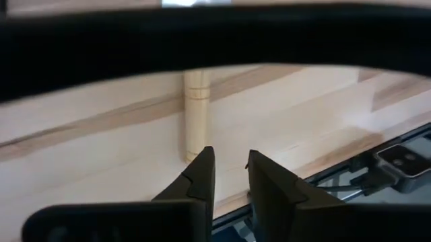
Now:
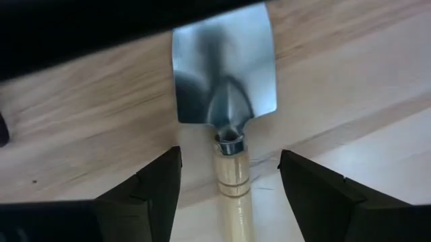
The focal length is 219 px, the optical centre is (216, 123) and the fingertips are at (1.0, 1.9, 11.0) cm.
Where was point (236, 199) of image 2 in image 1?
[199, 101]
